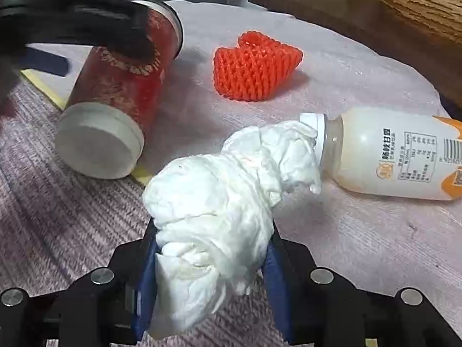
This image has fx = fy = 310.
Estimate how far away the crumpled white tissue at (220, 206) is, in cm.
12.5
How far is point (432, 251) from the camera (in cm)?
16.3
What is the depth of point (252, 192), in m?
0.115
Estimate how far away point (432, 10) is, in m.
0.342
